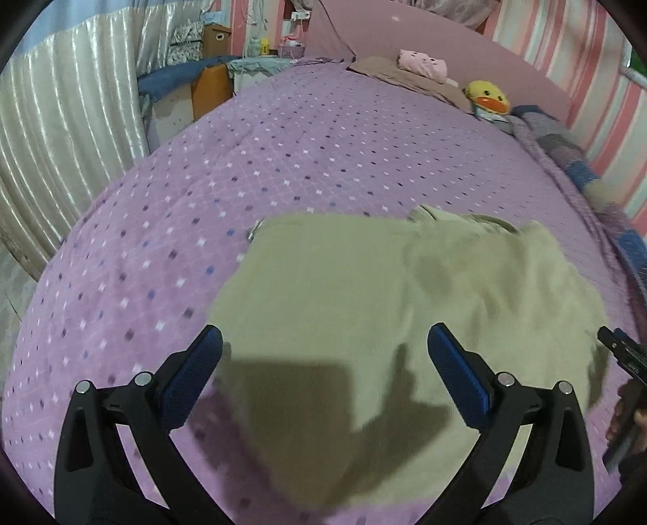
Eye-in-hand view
The spot at pixel (214, 243) is how far from the camera (centimeters)? Digits only. Answer: 31.5
Guess how far the spot at pixel (205, 68) is from the lens. Answer in centimeters. Digits only. Answer: 108.1
Could you tell me how far apart the spot at pixel (234, 160) and the spot at pixel (214, 243) really are (centimeters)? Digits only. Answer: 20.8
Do you think the spot at pixel (434, 129) or the spot at pixel (281, 200) is closer to the camera? Answer: spot at pixel (281, 200)
does the camera sit more than 30 centimeters from the spot at pixel (234, 160)
(yes/no) Answer: yes
Estimate the camera's range to the spot at pixel (168, 247). Answer in centimeters. Digits only. Answer: 29.7
